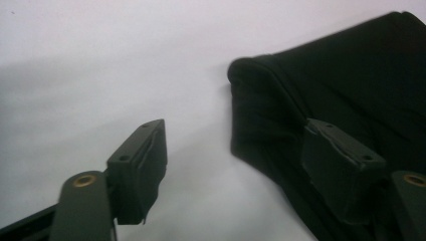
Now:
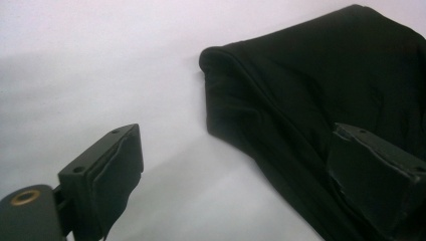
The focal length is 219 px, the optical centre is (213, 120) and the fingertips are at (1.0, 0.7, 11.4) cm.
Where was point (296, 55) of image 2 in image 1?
[331, 70]
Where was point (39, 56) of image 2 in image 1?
[56, 61]
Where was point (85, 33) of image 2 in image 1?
[105, 37]
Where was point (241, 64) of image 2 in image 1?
[276, 75]
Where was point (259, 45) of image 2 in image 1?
[291, 57]
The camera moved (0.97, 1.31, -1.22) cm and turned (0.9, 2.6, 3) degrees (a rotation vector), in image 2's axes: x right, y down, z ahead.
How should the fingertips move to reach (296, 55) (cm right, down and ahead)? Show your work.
Same point in image 1: (331, 70)
Lens distortion: small
Without the rotation = (331, 70) rotated by (-0.9, -2.6, -3) degrees = (315, 69)
Parallax in x = 315 - 296 = 19 px
Pixels from centre = 315 - 213 = 102 px
Depth = (focal length * move right - pixels from centre * move ahead) / parallax = (219 * 0.97 - 102 * (-1.22)) / 19 = (212.43 - (-124.44)) / 19 = 336.87 / 19 = 17.7 cm
Right of the camera = (x - centre x) * depth / focal length = (296 - 213) * 17.7 / 219 = 6.7 cm
Down from the camera = (y - centre y) * depth / focal length = (55 - 120) * 17.7 / 219 = -5.3 cm
From the fingertips = (right, down, depth) - fingertips = (6.7, -5.3, 17.7) - (1.0, 0.7, 11.4) = (5.7, -6.0, 6.3) cm
Is that point where the fingertips would close? no
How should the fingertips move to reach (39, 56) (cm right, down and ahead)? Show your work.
Same point in image 1: (56, 61)
Lens distortion: small
Without the rotation = (56, 61) rotated by (-0.9, -2.6, -3) degrees = (38, 71)
Parallax in y = 71 - 56 = 15 px
Pixels from centre = 71 - 120 = -49 px
Depth = (focal length * move down - pixels from centre * move ahead) / parallax = (219 * 1.31 - (-49) * (-1.22)) / 15 = (286.89 - 59.78) / 15 = 227.11 / 15 = 15.1 cm
Right of the camera = (x - centre x) * depth / focal length = (39 - 213) * 15.1 / 219 = -12.0 cm
Down from the camera = (y - centre y) * depth / focal length = (56 - 120) * 15.1 / 219 = -4.4 cm
From the fingertips = (right, down, depth) - fingertips = (-12.0, -4.4, 15.1) - (1.0, 0.7, 11.4) = (-13.0, -5.1, 3.7) cm
Is that point where the fingertips would close? no
